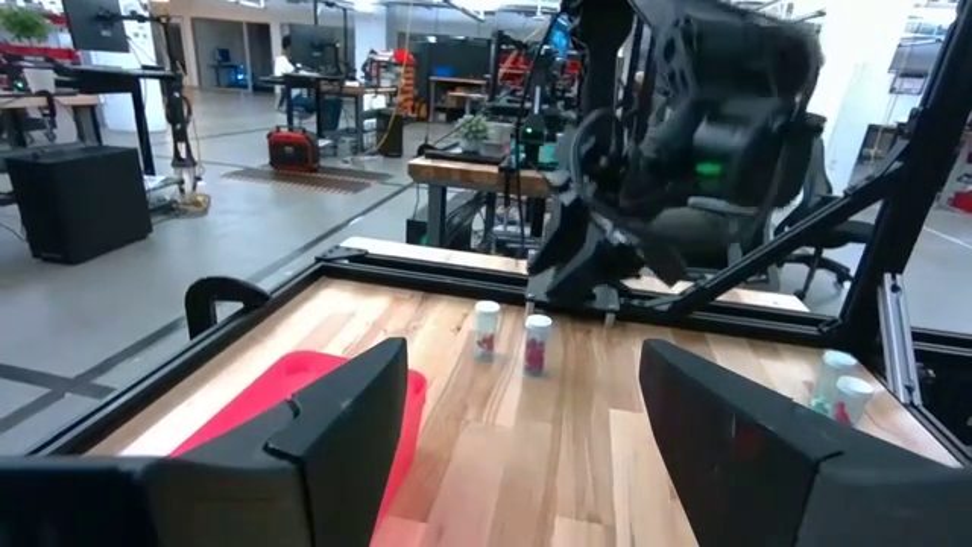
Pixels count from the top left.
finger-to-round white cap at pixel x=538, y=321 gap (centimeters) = 43.4
